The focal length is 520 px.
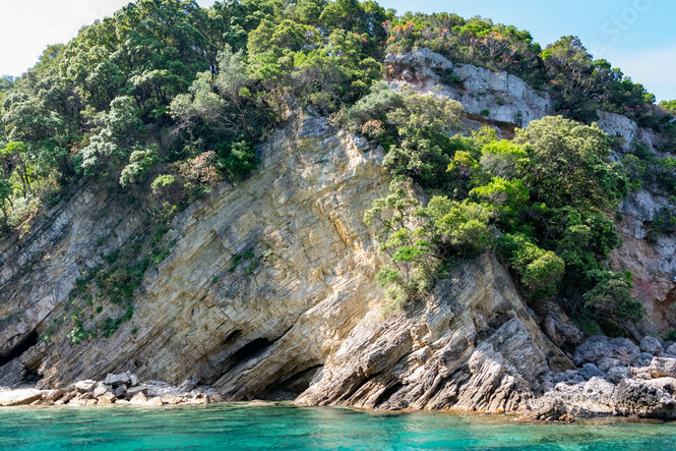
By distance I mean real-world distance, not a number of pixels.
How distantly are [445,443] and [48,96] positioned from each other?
29028mm

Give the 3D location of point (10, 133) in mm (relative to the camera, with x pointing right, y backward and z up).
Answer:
(-18574, -28824, 5181)

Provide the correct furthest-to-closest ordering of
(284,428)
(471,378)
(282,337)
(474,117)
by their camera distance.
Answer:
1. (474,117)
2. (282,337)
3. (471,378)
4. (284,428)

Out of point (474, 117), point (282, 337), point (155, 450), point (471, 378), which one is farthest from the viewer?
point (474, 117)

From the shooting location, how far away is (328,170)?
26384 millimetres

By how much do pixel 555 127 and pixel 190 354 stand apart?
2100 centimetres

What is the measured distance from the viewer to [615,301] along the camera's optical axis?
79.2 ft

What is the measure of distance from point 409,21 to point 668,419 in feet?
98.5

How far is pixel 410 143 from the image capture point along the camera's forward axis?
25392mm

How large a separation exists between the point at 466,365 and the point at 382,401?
144 inches

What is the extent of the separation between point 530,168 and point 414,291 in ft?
29.7

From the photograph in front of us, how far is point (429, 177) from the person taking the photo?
25344mm

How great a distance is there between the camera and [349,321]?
935 inches

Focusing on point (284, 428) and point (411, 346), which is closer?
point (284, 428)

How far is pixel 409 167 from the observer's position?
986 inches

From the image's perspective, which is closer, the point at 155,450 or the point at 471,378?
the point at 155,450

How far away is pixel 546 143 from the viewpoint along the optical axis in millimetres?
25102

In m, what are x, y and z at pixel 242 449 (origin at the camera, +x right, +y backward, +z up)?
(-2.42, -12.84, -5.66)

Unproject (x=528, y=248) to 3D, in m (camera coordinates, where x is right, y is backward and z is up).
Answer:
(8.10, -22.29, -1.01)

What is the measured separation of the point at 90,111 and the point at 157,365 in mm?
15841

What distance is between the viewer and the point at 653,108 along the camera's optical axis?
40.6 meters

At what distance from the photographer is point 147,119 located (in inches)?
1264
